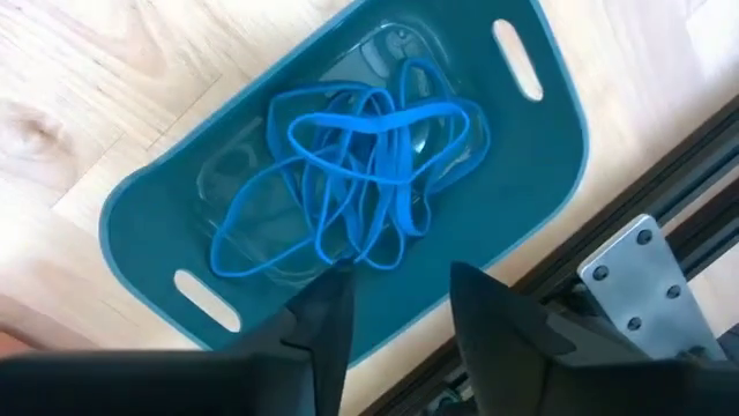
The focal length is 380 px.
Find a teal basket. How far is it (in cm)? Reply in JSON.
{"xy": [162, 220], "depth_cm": 13.9}
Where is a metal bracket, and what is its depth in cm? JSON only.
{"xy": [641, 277], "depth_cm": 21.7}
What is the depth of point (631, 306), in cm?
22.4
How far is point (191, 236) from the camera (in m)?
0.16
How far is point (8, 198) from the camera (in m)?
0.15
